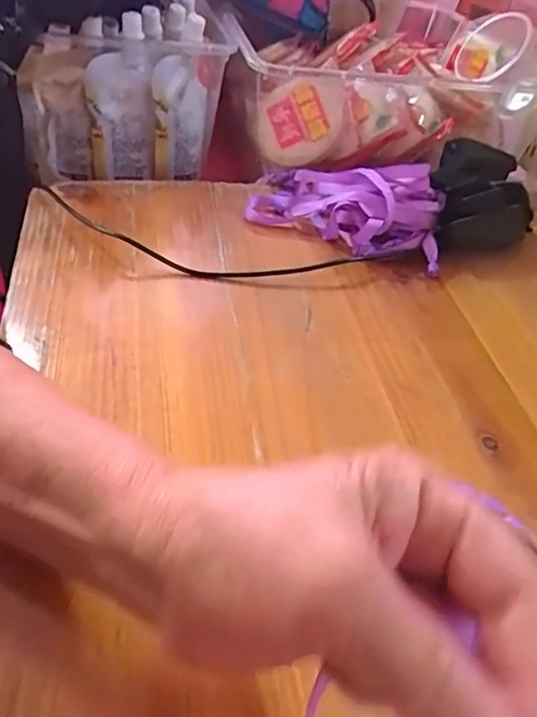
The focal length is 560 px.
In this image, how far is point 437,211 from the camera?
0.45 m

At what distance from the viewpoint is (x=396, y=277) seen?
1.391 ft

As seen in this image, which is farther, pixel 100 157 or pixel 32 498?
pixel 100 157

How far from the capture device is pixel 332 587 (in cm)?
12.6

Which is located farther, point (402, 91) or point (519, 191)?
point (402, 91)

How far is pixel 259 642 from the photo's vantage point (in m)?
0.14

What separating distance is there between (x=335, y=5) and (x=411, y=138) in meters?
0.30

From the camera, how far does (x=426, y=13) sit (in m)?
0.78

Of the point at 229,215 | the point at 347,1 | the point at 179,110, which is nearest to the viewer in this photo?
the point at 229,215

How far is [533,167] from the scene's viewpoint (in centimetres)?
56.8

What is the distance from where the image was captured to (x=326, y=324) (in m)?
0.37

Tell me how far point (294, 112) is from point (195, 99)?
94 mm

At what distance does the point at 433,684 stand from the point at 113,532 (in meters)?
0.09

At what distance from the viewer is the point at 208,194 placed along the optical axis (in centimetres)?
47.3

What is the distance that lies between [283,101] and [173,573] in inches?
18.93

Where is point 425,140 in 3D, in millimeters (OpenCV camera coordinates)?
(148, -205, 529)

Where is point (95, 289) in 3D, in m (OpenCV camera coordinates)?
(-0.116, -0.046, 0.379)

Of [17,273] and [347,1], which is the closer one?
[17,273]

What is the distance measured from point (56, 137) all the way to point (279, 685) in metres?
0.47

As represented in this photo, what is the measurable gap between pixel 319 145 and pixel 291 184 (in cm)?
5.6

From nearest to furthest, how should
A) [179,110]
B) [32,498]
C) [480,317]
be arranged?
1. [32,498]
2. [480,317]
3. [179,110]

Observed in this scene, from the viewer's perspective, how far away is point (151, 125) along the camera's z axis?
0.51 meters

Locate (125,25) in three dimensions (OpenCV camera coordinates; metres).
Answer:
(-0.119, -0.276, 0.465)
